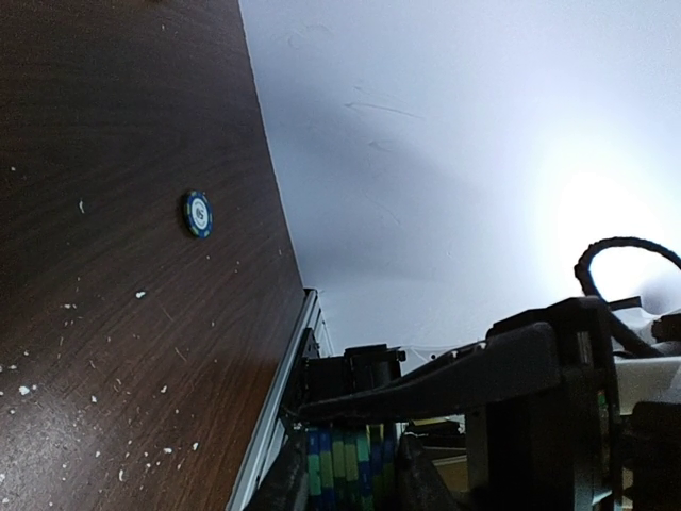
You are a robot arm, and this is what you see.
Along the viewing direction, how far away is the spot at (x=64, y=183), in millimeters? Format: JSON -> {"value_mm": 145}
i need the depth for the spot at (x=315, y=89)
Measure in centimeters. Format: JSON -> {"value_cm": 53.8}
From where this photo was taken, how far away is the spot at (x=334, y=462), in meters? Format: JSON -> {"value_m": 0.086}
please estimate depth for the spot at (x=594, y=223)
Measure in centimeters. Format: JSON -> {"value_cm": 58.2}
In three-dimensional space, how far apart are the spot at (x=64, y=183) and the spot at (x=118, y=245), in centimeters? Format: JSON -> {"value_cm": 5.3}
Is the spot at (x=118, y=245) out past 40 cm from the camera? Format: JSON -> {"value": false}
